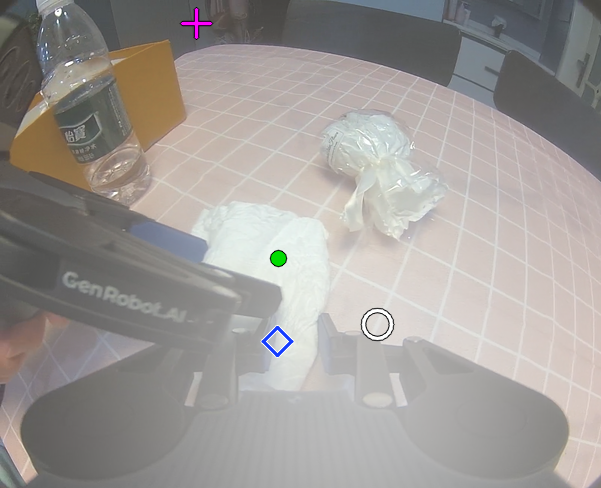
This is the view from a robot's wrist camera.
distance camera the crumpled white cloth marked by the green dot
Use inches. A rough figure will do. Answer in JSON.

{"estimate_in": 6}

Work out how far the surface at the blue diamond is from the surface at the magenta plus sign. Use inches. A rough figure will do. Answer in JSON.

{"estimate_in": 114}

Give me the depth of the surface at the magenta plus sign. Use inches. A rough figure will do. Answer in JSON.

{"estimate_in": 72}

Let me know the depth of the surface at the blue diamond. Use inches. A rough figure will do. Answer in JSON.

{"estimate_in": 5}

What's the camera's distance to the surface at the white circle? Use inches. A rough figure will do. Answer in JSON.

{"estimate_in": 7}

